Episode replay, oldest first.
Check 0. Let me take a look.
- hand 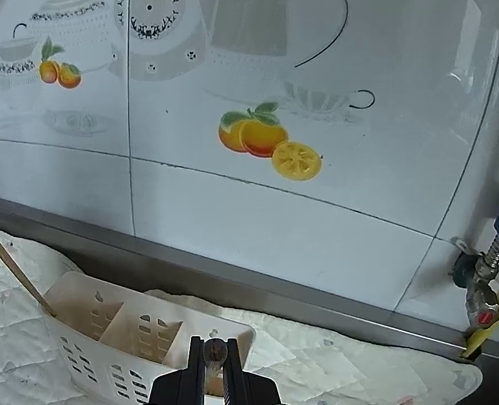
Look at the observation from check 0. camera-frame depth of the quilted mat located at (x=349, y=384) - 37.5 cm.
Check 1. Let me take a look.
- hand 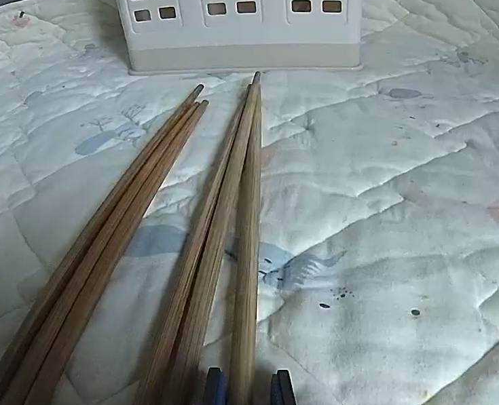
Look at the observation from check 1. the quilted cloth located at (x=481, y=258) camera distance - 15.1 cm.
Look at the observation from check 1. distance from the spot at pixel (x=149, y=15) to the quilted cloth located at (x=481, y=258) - 28.6 cm.
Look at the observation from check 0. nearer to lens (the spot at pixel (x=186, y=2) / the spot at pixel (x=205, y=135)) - The spot at pixel (x=186, y=2).
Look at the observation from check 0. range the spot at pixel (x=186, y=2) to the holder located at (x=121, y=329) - 31.2 cm.
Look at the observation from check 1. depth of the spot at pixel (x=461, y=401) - 10.7 cm.
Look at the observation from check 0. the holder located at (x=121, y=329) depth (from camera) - 29.3 cm.
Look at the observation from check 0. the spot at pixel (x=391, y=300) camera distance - 35.8 cm.
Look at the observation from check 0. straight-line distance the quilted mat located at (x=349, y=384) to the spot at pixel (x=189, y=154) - 33.6 cm.
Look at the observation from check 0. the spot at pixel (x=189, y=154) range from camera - 34.0 cm.
